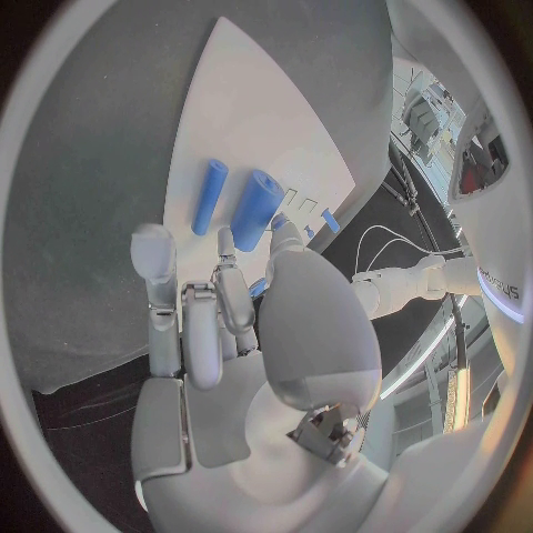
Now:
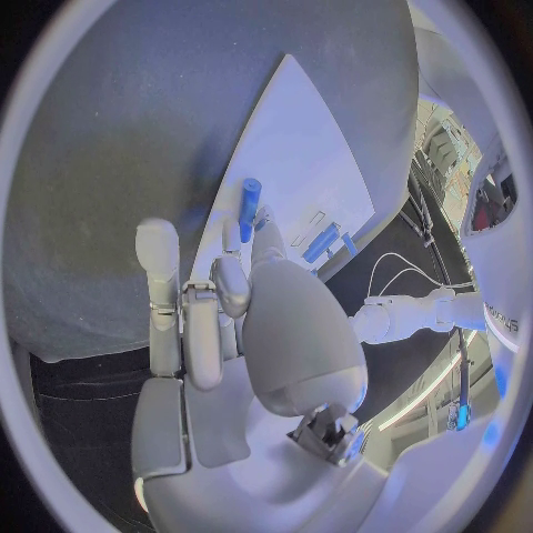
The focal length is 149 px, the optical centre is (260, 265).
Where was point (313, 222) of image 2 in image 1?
[284, 202]
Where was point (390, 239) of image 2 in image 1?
[374, 211]
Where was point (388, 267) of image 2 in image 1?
[373, 240]
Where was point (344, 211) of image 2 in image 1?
[321, 187]
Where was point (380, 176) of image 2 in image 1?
[357, 145]
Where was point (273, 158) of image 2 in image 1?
[223, 135]
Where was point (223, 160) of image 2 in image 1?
[166, 150]
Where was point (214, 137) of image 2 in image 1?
[150, 126]
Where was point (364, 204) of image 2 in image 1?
[343, 178]
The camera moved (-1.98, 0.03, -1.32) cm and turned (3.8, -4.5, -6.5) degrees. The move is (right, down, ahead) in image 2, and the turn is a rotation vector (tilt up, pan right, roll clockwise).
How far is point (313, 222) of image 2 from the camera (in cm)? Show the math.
In image 1: (284, 202)
Lens distortion: too large to triangulate
Depth by eye ≈ 17.6 cm
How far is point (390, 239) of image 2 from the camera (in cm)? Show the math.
In image 1: (374, 211)
Lens distortion: too large to triangulate
Depth by eye ≈ 58.2 cm
